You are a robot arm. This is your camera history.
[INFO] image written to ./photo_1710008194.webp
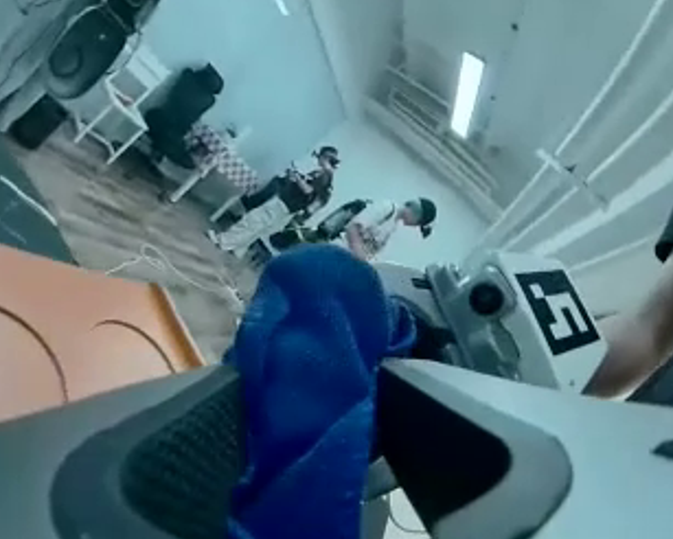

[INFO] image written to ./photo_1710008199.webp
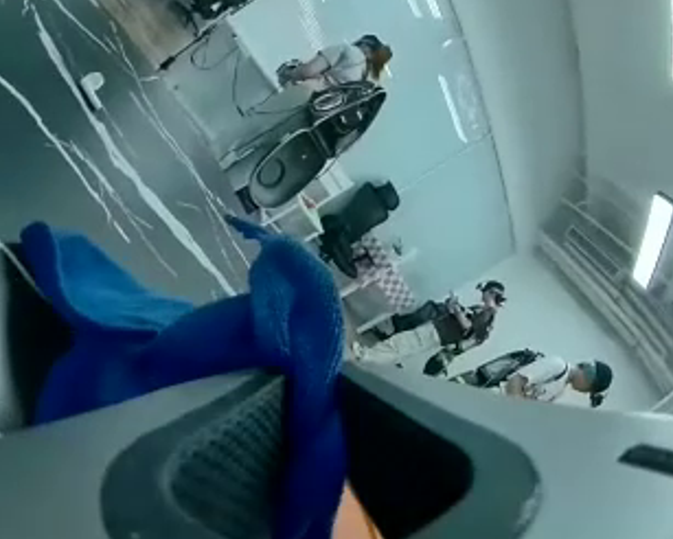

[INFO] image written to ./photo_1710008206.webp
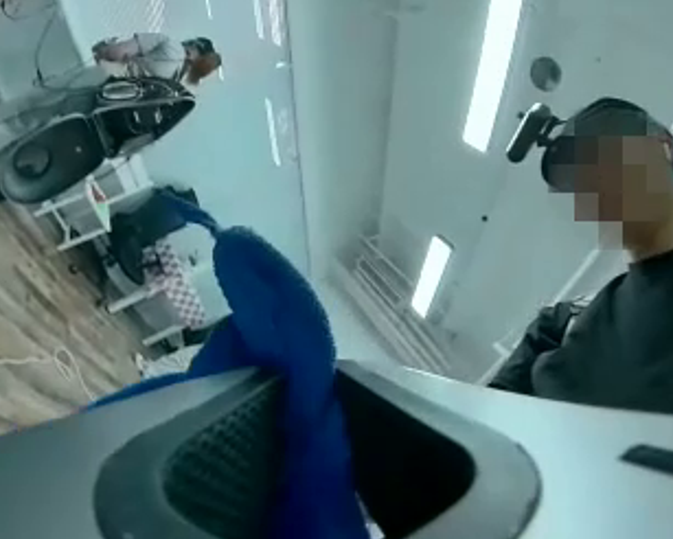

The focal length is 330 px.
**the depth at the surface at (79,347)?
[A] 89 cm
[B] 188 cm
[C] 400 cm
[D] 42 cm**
B

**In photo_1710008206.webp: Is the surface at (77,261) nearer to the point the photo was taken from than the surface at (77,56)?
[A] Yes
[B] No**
B

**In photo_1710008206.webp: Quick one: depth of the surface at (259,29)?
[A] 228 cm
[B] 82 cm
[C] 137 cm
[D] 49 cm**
A

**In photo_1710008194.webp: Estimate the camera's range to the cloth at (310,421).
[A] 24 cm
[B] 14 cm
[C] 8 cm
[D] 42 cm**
C

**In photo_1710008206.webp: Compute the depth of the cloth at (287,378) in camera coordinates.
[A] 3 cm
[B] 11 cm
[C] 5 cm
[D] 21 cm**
B

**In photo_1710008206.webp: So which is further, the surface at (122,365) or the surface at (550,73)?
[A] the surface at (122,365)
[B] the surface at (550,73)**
A

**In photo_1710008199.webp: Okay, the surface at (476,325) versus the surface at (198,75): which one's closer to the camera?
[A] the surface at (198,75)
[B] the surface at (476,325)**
A

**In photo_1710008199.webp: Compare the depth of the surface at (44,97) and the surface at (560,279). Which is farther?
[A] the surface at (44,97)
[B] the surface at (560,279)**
B

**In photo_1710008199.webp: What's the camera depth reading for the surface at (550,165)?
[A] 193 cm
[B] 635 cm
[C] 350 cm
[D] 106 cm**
C

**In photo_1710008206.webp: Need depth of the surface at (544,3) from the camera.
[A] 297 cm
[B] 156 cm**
B

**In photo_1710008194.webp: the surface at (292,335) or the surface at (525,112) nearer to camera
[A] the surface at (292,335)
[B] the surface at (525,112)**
A

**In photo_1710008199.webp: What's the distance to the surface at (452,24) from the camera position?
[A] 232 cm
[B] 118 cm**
A

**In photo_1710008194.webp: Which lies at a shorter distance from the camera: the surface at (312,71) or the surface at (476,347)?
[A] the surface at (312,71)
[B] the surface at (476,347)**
B

